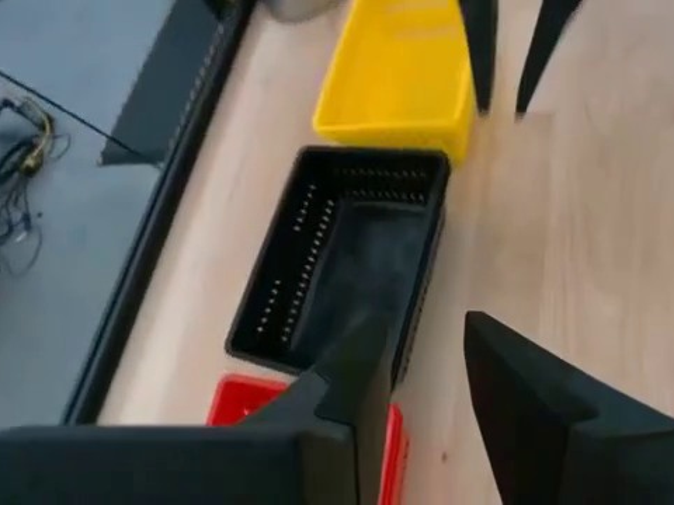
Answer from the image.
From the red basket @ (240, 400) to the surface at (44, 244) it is 2158 millimetres.
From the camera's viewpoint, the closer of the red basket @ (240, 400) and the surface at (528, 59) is the surface at (528, 59).
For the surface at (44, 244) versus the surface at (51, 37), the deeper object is the surface at (51, 37).
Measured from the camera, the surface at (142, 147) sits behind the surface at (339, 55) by 1640 millimetres.
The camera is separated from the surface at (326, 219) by 372 millimetres.
